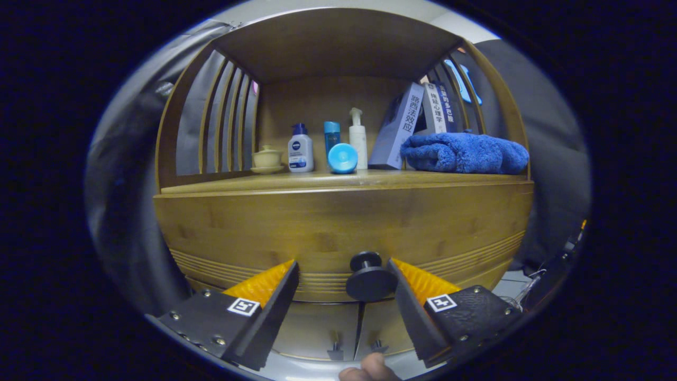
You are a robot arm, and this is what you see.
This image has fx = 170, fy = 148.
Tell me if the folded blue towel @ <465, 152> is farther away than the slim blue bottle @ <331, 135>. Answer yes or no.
no
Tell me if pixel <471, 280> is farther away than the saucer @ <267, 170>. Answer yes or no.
no
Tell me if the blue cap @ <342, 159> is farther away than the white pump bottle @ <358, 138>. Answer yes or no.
no
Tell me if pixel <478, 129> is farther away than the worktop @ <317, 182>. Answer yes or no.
yes
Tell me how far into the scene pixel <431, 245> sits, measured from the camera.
Estimated at 14.1 cm.
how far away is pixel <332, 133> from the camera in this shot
Somewhere near 39.8 cm.
